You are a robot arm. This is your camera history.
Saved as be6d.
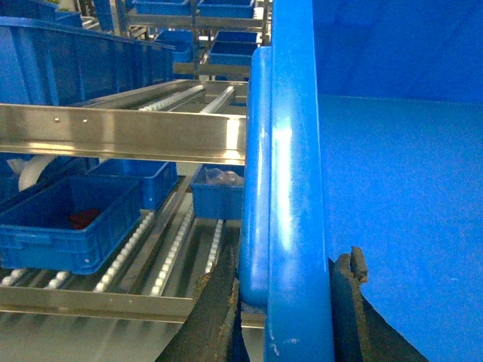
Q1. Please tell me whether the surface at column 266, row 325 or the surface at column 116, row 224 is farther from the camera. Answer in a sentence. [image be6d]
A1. That would be the surface at column 116, row 224.

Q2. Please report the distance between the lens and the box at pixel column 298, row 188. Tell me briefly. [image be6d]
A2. Looks like 3.4 in.

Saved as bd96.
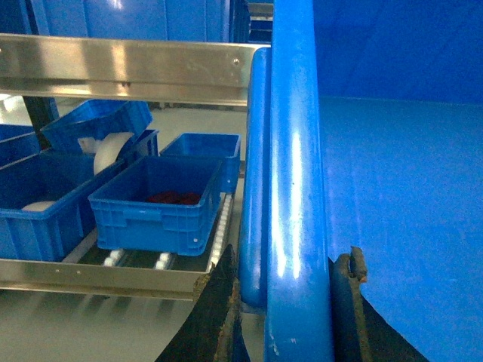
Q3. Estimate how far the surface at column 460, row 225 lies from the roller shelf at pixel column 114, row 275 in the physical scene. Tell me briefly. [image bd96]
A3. About 31.4 in apart.

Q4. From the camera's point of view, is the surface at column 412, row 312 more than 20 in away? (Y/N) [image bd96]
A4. N

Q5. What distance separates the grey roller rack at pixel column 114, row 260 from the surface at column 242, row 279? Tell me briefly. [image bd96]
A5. 35.1 in or so.

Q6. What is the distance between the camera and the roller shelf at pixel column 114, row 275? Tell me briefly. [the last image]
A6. 31.9 in.

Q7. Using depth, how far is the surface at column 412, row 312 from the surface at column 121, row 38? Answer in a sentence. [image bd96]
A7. I get 22.5 in.

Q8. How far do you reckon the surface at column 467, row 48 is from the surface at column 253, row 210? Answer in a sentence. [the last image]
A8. I'd say 10.6 in.

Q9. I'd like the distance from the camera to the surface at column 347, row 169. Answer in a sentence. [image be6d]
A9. That's 10.6 in.

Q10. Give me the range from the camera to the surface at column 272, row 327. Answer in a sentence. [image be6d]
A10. It's about 2.7 in away.

